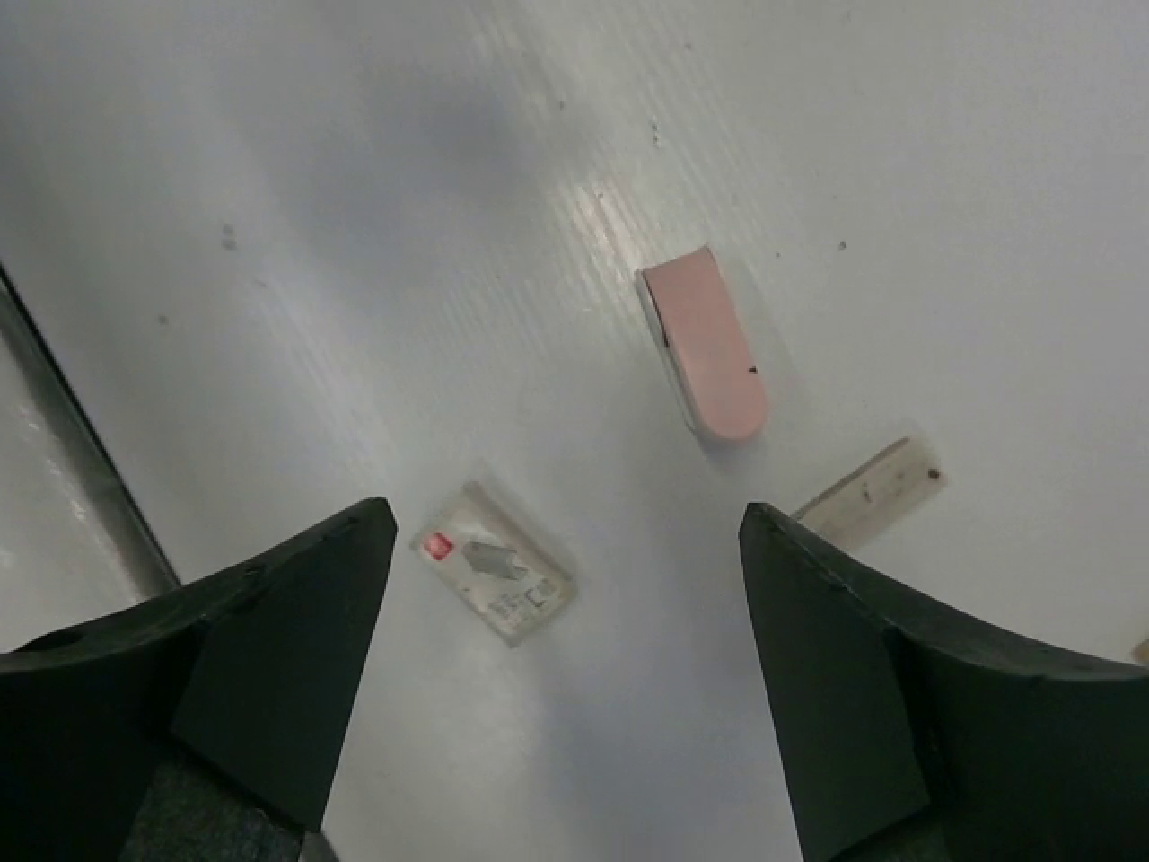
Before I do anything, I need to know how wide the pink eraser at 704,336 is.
0.02 m.
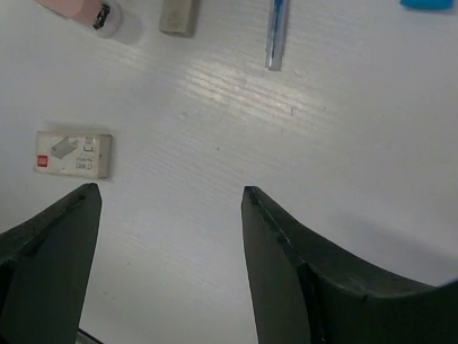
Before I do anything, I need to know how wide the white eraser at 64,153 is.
0.03 m.
